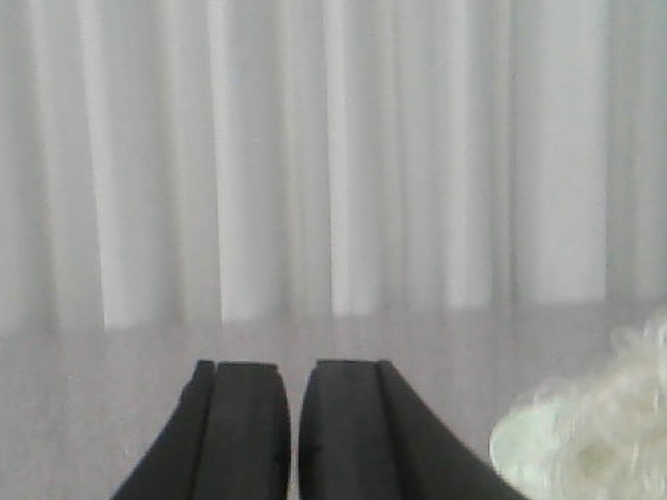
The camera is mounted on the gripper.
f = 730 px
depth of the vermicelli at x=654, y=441 36.5 centimetres
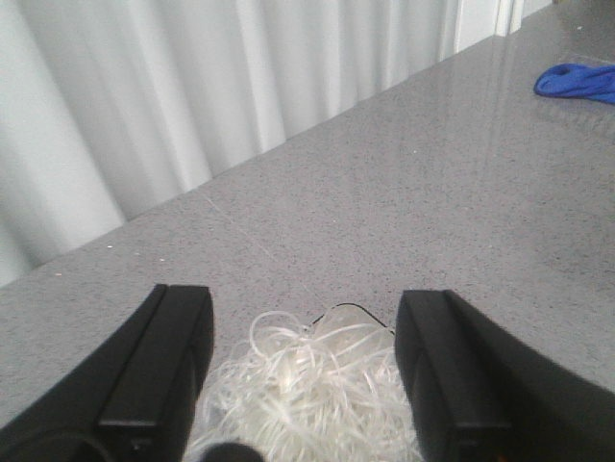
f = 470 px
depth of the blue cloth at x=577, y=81 73.0 centimetres
